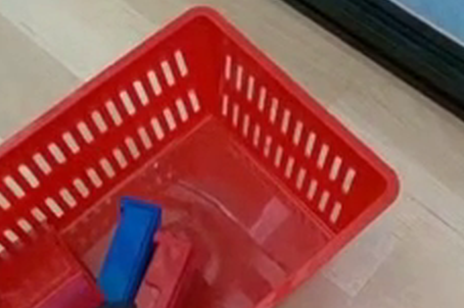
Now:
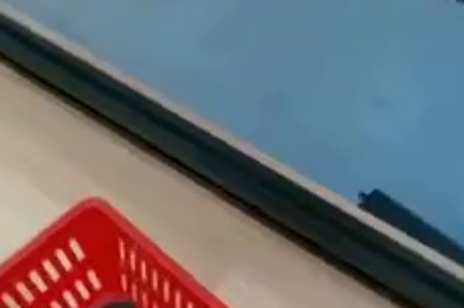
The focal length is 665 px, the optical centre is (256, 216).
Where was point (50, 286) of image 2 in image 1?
[148, 102]
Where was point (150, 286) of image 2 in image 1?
[255, 107]
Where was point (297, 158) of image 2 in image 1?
hidden
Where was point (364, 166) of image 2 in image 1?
hidden
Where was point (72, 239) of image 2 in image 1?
[177, 51]
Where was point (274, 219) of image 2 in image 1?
[381, 52]
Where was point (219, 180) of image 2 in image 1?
[325, 7]
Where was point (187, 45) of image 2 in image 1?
out of view
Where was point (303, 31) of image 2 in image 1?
out of view
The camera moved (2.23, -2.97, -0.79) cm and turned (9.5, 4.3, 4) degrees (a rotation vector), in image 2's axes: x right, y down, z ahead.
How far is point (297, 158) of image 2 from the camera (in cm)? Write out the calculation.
In image 1: hidden, so can't triangulate
Depth by eye ≈ 139.7 cm
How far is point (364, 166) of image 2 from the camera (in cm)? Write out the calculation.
In image 1: hidden, so can't triangulate
Depth by eye ≈ 138.8 cm
